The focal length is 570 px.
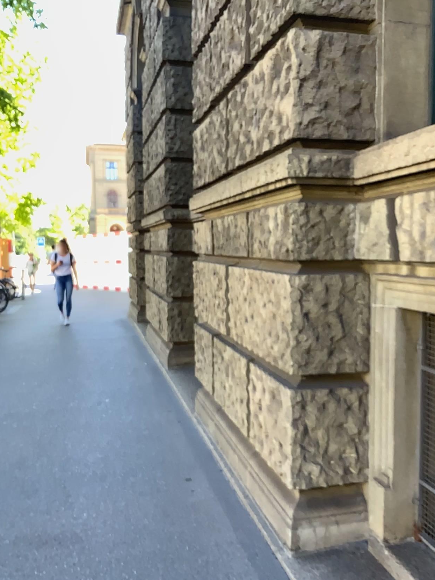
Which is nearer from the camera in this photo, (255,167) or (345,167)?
(345,167)

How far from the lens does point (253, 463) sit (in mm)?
3079

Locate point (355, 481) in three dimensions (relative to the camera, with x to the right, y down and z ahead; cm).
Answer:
(63, 88, 258)

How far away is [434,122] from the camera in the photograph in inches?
95.2

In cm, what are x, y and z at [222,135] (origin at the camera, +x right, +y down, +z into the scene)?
(3, -94, 346)

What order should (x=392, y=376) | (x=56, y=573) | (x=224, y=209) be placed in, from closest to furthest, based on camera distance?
(x=392, y=376) → (x=56, y=573) → (x=224, y=209)

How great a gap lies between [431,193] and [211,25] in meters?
2.48

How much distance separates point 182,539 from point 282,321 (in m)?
1.17

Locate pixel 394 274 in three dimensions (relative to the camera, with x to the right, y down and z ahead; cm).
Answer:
(71, -6, 224)

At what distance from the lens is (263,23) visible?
8.82ft

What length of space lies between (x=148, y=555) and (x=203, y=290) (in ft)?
6.61

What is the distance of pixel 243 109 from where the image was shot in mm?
3027

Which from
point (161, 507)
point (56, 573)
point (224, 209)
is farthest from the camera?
point (224, 209)

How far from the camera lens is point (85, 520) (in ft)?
9.71

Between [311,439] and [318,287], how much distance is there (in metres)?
0.67

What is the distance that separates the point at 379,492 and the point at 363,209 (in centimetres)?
125

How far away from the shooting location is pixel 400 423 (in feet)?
7.67

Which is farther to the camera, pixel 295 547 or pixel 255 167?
pixel 255 167

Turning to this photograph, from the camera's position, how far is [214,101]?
366 cm

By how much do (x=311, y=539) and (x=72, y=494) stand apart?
1.46 metres

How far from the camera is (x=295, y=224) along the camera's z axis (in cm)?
240

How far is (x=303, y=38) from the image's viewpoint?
233 cm
